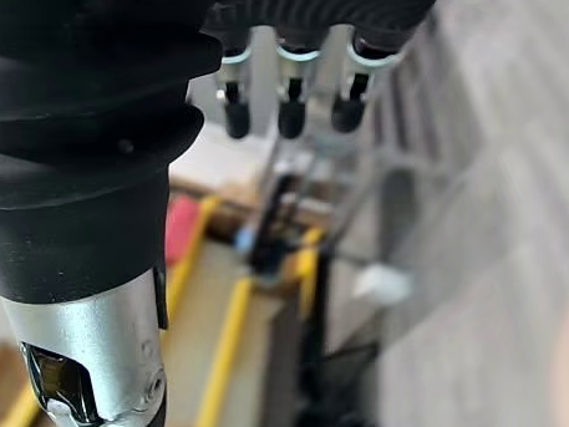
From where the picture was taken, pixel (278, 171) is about 115.2 cm away.
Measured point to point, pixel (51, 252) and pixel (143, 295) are 1.8 cm apart.
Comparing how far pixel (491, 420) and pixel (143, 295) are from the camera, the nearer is pixel (143, 295).
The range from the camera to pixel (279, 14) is 6.6 cm.
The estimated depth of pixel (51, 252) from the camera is 5.0 cm.
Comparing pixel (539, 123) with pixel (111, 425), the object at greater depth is pixel (539, 123).
